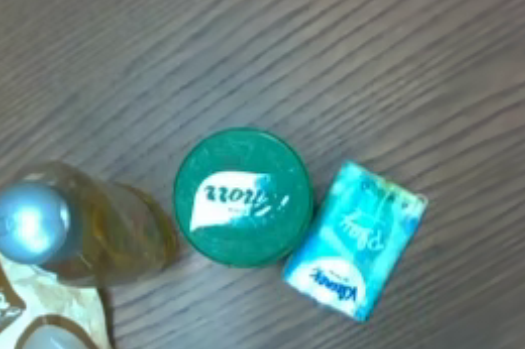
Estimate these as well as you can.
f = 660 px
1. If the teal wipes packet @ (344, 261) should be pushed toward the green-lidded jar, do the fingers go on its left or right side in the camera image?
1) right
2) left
1
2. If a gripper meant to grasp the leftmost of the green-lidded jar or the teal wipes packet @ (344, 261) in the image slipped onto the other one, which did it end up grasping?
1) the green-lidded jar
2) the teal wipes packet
2
